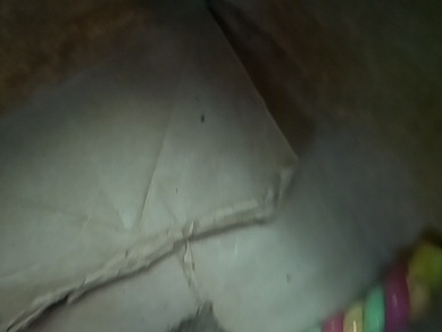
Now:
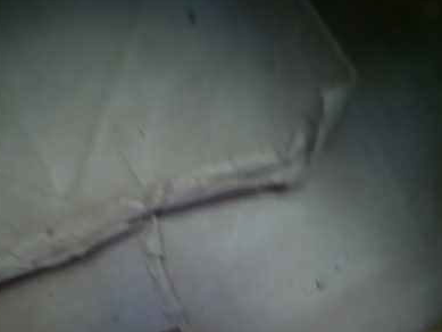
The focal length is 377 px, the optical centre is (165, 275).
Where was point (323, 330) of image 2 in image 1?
[292, 304]
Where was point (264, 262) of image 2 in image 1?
[254, 265]
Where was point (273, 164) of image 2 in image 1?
[256, 207]
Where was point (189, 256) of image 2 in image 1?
[209, 264]
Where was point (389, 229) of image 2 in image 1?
[327, 242]
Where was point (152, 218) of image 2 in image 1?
[187, 242]
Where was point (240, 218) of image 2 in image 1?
[238, 240]
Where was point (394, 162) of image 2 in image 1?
[328, 202]
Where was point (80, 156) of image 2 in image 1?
[139, 206]
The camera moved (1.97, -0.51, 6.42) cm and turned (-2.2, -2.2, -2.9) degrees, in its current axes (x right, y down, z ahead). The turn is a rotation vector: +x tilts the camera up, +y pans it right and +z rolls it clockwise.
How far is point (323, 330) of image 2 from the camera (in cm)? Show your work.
In image 1: (292, 304)
Lens distortion: small
Corrected for the turn = (292, 304) rotated by (2.2, 2.2, 2.9) degrees = (307, 297)
Shift in y = 297 - 330 = -33 px
Pixels from centre = 297 - 275 = 22 px
Depth = (focal length · move down - pixels from centre · move ahead) / shift = (377 · (-0.51) - 22 · 6.42) / (-33) = (-192.27 - 141.24) / (-33) = -333.51 / (-33) = 10.1 cm
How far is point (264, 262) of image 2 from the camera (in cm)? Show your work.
In image 1: (254, 265)
Lens distortion: small
Corrected for the turn = (254, 265) rotated by (2.2, 2.2, 2.9) degrees = (270, 255)
Shift in y = 255 - 262 = -7 px, too small to triangulate
Depth by eye ≈ 10.0 cm
